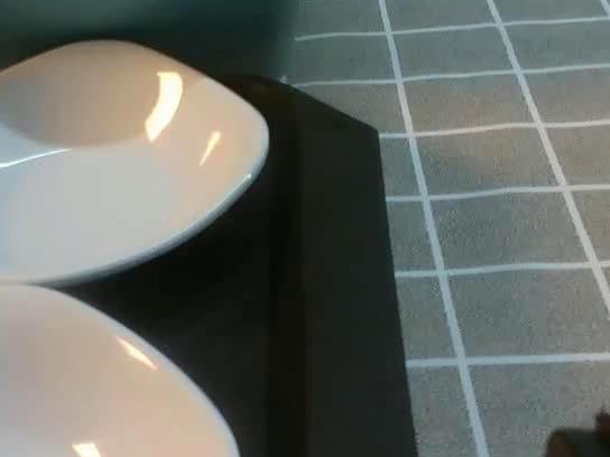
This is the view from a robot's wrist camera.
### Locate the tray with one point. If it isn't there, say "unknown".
(336, 322)

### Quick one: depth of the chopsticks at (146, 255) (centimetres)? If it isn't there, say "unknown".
unknown

